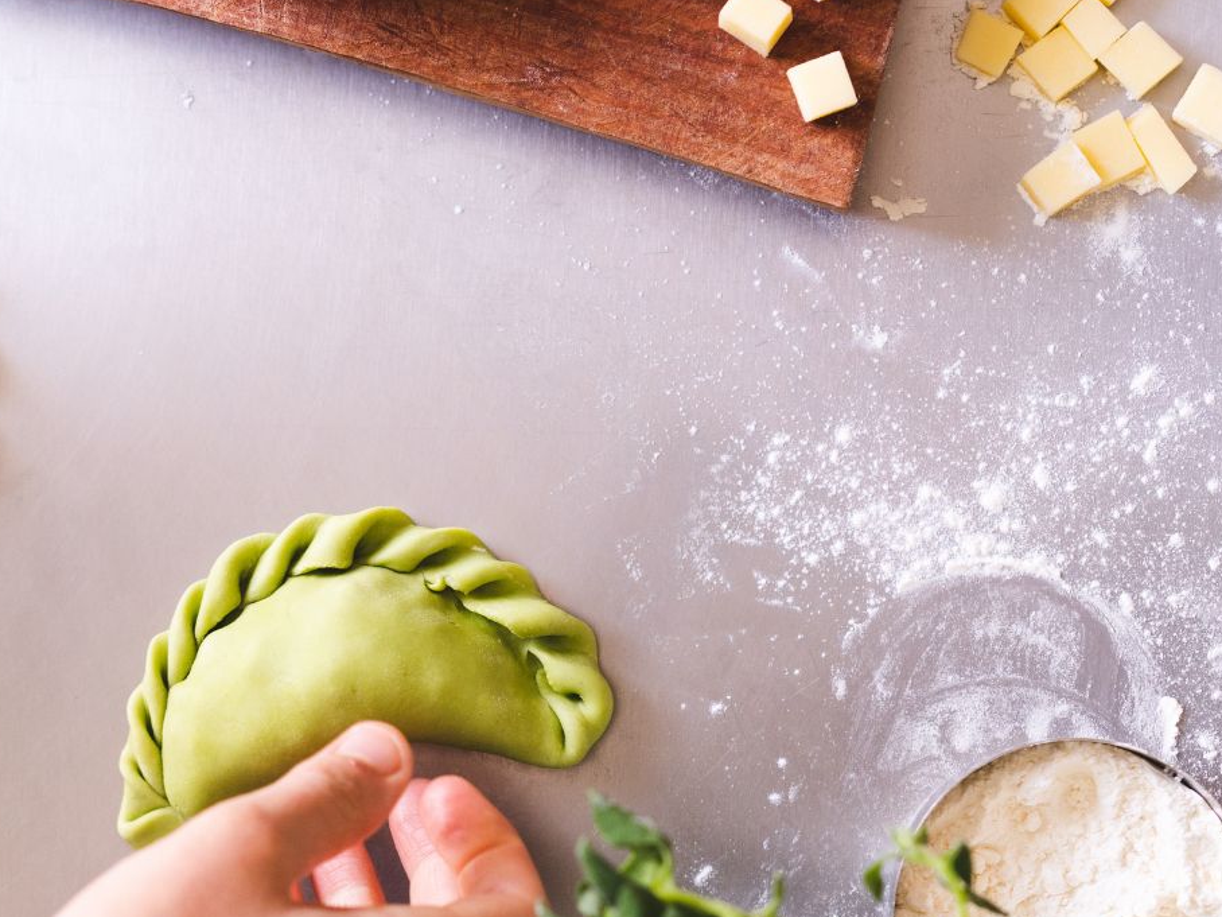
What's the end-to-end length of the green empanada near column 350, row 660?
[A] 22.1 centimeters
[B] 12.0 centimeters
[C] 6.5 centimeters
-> B
